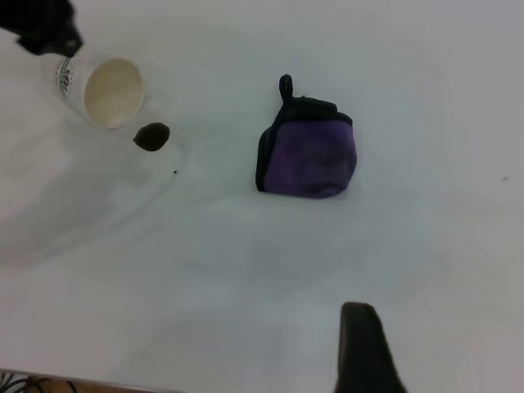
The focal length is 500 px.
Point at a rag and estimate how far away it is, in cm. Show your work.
Position in the image: (306, 156)
Edges: (265, 130), (356, 160)
Size in pixels = sqrt((356 - 265)^2 + (160 - 130)^2) = 96 px
Actual size: about 11.4 cm
Depth = focal length * actual size / size in pixels = 500 * 11.4 / 96 = 59.4 cm
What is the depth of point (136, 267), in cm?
53.0
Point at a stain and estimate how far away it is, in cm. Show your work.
Position in the image: (152, 135)
Edges: (143, 149), (161, 123)
Size in pixels = sqrt((161 - 143)^2 + (149 - 123)^2) = 32 px
Actual size: about 4.1 cm
Depth = focal length * actual size / size in pixels = 500 * 4.1 / 32 = 64.1 cm
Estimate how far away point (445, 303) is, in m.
0.483
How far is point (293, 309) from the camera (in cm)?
49.2
